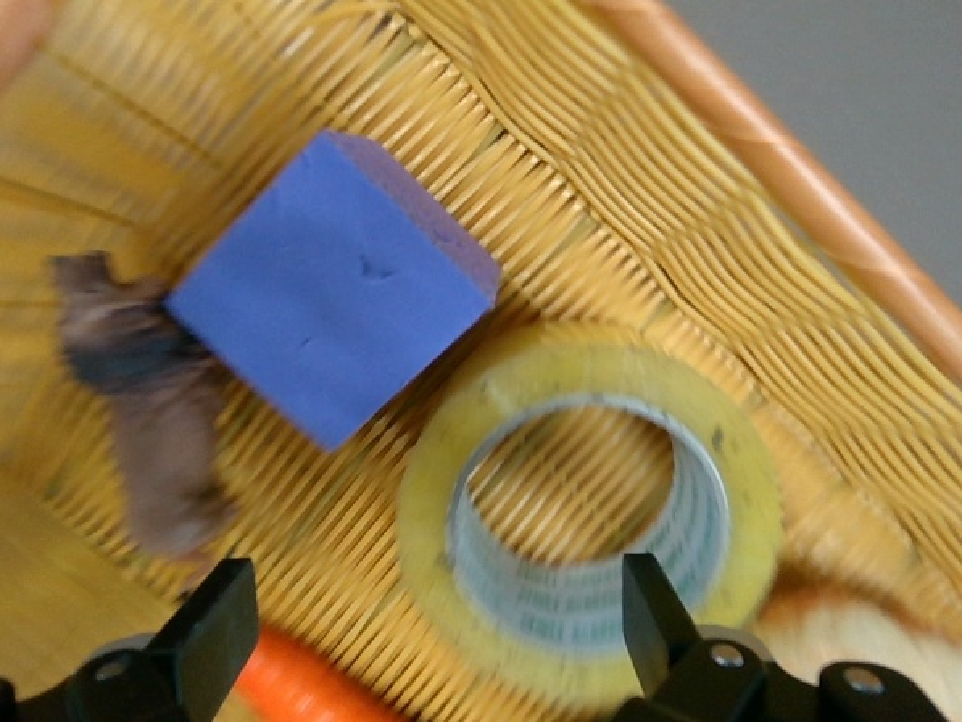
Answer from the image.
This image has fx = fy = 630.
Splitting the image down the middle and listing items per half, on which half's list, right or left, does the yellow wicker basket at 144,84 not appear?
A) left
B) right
B
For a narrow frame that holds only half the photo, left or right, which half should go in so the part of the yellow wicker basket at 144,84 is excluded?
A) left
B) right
B
